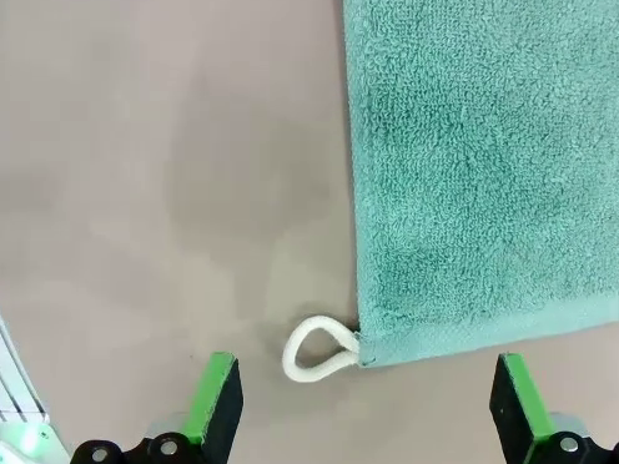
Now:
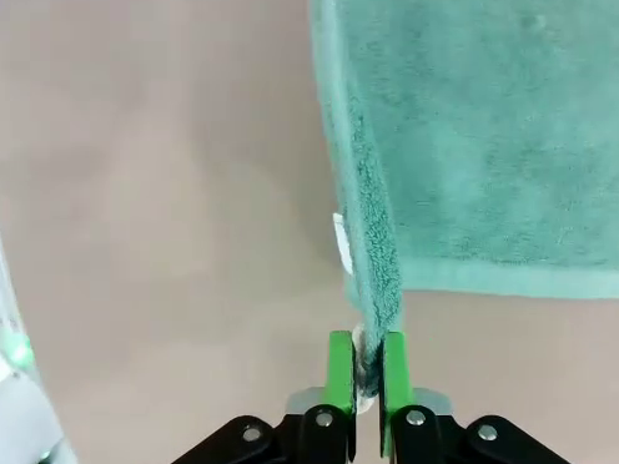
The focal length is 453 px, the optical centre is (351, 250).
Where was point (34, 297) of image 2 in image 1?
[83, 416]
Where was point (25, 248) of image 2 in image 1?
[59, 353]
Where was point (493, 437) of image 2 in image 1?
on the gripper
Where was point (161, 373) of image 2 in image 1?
out of view
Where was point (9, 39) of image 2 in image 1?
out of view
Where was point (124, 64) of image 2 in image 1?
[232, 36]
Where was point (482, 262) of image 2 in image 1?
out of view
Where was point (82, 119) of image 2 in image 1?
[152, 136]
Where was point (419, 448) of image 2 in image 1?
on the gripper
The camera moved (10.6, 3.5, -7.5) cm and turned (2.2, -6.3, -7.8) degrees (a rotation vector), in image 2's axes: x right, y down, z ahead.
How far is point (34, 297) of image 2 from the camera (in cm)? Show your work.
In image 1: (83, 416)
Lens distortion: too large to triangulate
Depth ≈ 25.9 cm
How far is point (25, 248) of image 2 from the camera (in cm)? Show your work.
In image 1: (59, 353)
Lens distortion: too large to triangulate
Depth ≈ 24.5 cm
